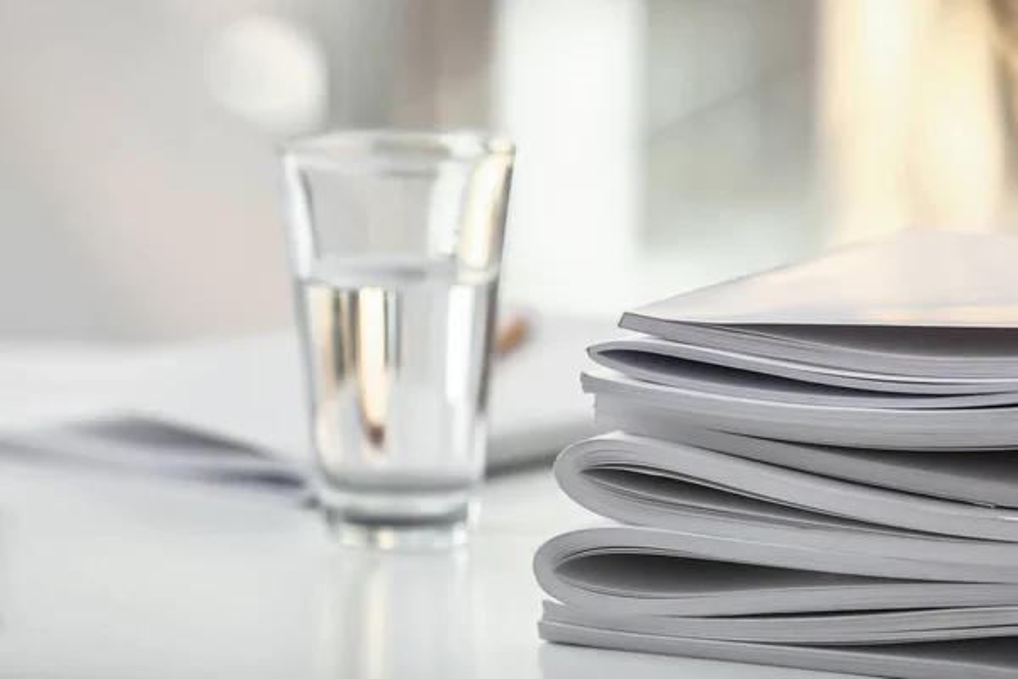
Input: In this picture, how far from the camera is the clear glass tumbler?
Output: The clear glass tumbler sits about 764 millimeters away.
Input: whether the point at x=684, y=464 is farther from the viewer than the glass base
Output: no
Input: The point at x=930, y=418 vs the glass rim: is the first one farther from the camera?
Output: no
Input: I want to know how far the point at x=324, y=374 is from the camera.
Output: Looks like 777 millimeters.
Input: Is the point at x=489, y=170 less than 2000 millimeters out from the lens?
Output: yes
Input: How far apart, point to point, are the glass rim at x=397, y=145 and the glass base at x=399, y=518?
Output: That's roughly 127 millimeters.
